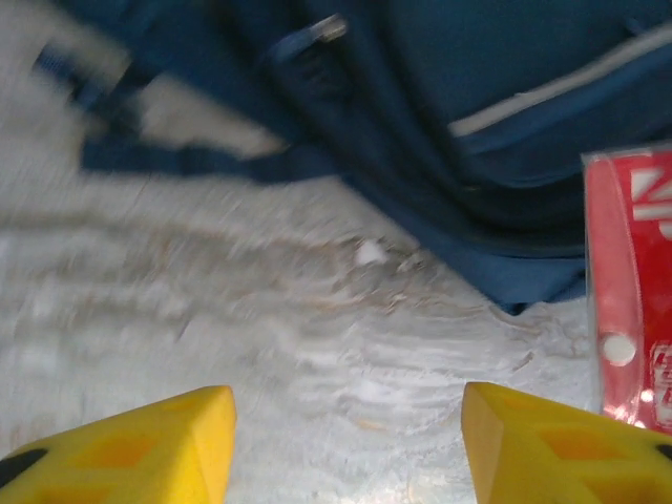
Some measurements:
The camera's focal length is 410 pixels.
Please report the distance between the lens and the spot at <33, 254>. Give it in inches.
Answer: 8.7 inches
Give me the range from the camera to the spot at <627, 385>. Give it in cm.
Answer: 17.8 centimeters
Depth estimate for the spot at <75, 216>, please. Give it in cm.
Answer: 23.1 centimeters
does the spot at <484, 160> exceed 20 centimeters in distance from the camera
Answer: yes
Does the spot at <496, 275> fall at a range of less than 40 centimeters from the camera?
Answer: yes
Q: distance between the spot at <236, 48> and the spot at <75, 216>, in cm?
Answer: 13.6 centimeters
